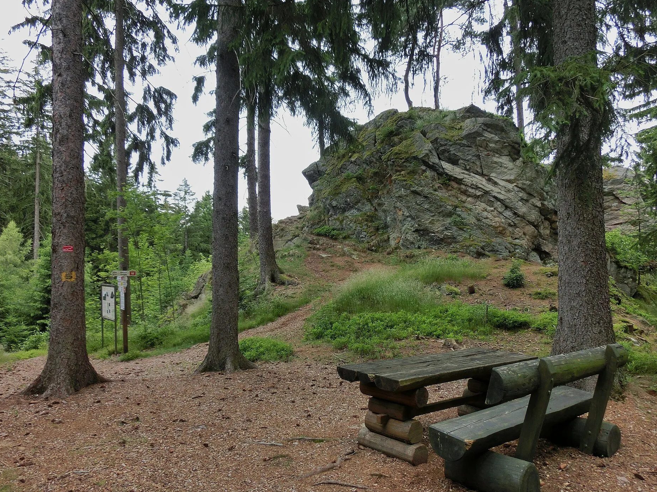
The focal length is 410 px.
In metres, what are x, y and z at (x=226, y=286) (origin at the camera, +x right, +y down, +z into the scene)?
(-1.78, 0.71, 7.26)

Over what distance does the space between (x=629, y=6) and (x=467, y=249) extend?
10.1 meters

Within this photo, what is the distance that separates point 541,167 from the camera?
57.5ft

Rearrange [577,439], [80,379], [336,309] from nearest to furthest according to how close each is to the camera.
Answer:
[577,439] < [80,379] < [336,309]

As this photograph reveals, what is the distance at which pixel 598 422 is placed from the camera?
139 inches

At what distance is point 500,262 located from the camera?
46.0 ft

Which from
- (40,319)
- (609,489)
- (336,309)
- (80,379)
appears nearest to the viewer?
(609,489)

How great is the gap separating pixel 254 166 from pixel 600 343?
15.5 meters

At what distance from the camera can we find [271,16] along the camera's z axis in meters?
7.06

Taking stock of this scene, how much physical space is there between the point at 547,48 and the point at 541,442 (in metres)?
6.18

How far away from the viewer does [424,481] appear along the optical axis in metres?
3.17

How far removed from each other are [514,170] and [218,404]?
16299 millimetres

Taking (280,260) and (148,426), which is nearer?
(148,426)

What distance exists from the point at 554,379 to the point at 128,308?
1330cm

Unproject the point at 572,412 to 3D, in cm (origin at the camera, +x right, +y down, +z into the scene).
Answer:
(221, 151, 363)

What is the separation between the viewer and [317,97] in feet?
24.5

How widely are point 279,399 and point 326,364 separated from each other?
201cm

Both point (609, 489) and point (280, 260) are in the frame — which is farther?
point (280, 260)

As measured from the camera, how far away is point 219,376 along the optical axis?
22.5 feet

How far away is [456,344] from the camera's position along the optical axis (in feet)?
25.0

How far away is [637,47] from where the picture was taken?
512 centimetres

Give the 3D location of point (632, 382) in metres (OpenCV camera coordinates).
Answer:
(3.97, 1.78, 5.23)

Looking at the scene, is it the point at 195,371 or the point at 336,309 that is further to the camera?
the point at 336,309
